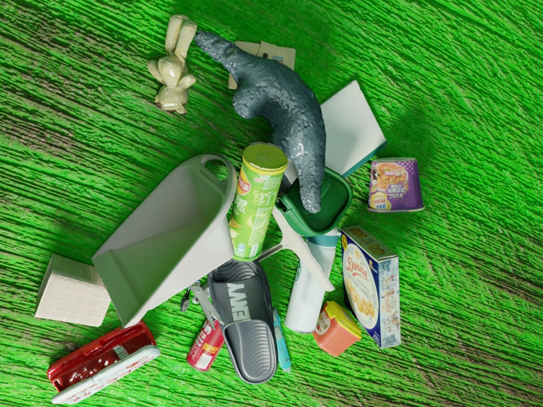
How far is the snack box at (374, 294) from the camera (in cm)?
100.2
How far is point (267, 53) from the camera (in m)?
0.897
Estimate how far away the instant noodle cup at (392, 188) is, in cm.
100.2
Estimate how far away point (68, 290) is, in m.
0.855
